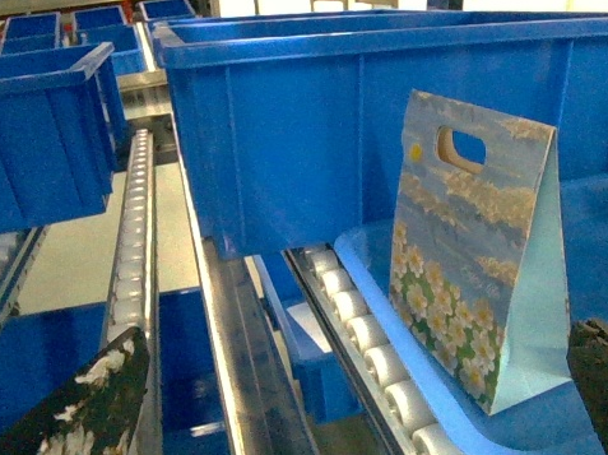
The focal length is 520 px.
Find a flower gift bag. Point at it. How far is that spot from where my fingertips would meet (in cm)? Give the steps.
Where the fingertips would meet: pixel (361, 343), depth ≈ 10.0 cm
Flower gift bag: pixel (477, 252), depth ≈ 26.1 cm
Forward = object depth - fingertip depth = 26.1 - 10.0 = 16.1 cm
Right of the fingertips ≈ 7.3 cm
Down from the fingertips ≈ -1.0 cm
Straight-line distance = √(forward² + right² + down²) = √(16.1² + 7.3² + (-1.0)²) = 17.7 cm
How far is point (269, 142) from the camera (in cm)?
38.5
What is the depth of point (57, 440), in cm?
7.0
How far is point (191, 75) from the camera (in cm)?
35.0
